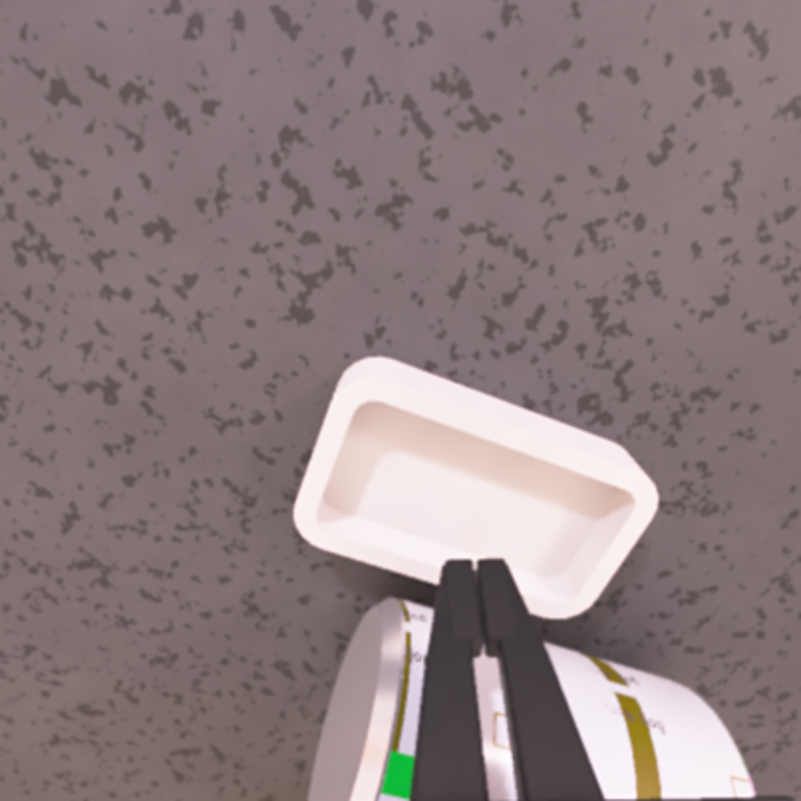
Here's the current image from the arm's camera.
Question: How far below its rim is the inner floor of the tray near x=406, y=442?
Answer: ~1.1 cm

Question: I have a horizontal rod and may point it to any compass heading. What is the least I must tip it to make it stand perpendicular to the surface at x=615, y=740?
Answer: ~17°

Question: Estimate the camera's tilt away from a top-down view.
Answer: ~22°

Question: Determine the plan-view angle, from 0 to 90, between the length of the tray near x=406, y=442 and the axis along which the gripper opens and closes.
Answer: ~23°

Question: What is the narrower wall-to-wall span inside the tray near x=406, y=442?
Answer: ~4.3 cm

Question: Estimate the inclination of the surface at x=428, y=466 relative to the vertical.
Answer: ~90°

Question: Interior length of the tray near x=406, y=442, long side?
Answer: ~8.2 cm

